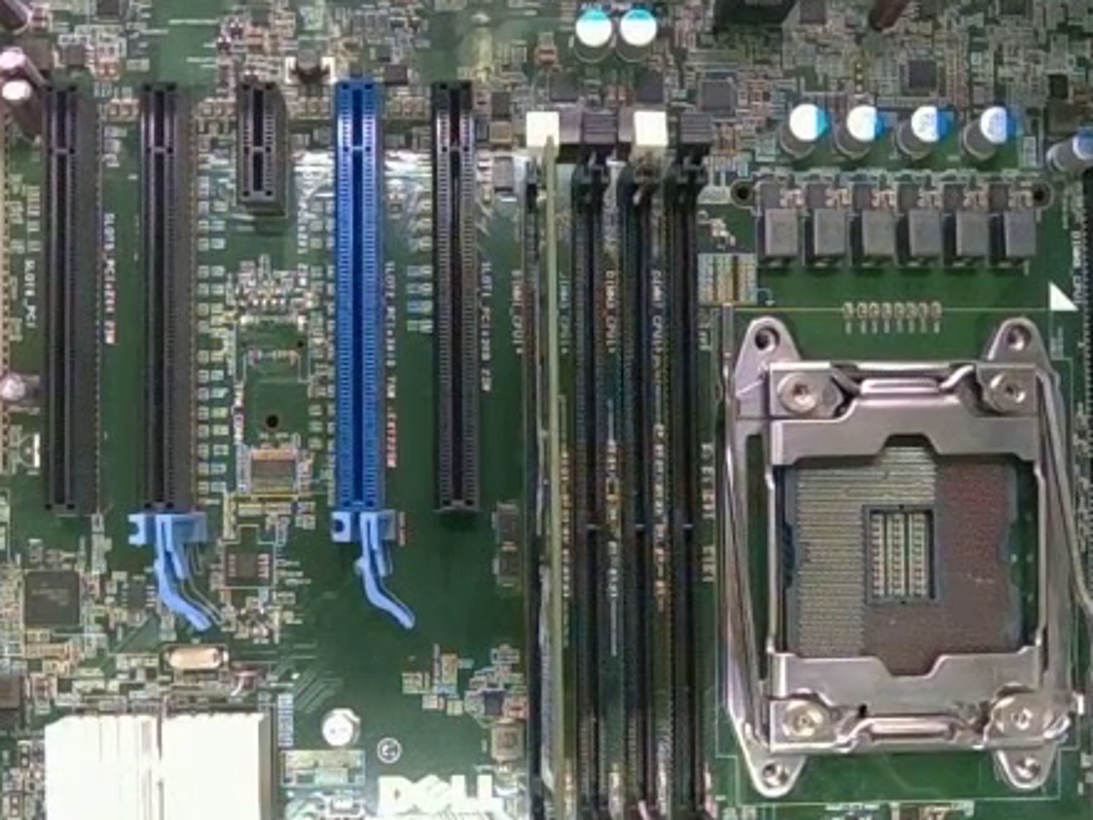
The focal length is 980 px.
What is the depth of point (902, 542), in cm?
21.3
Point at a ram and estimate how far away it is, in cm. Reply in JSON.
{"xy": [547, 463], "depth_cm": 21.3}
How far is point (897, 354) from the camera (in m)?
0.22
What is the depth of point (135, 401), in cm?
21.2
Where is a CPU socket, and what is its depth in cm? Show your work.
Pixel: (912, 537)
Edge pixels: (905, 363), (916, 748)
Size in pixels = √((916 - 905)² + (748 - 363)²) = 385 px
True size ≈ 8.3 cm
Depth = focal length · true size / size in pixels = 980 · 8.3 / 385 = 21.1 cm
